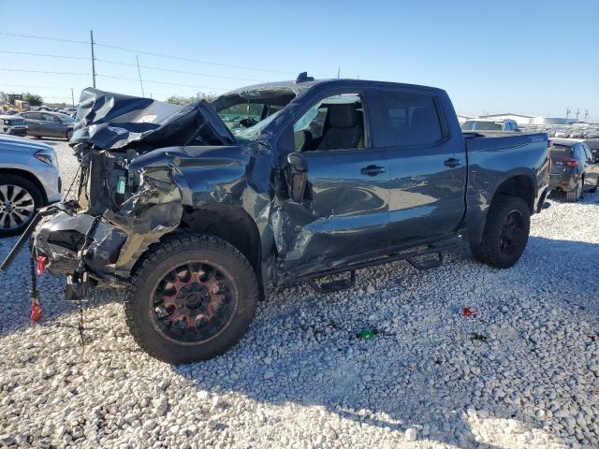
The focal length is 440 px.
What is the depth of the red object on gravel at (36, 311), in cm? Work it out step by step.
Opposite edges: (36, 300), (35, 322)
True span ≈ 17.4 cm
Span in pixels = √((36 - 35)² + (322 - 300)²) = 22 px
Distance = focal length × true span / span in pixels = 440 × 17.4 / 22 = 348.0 cm
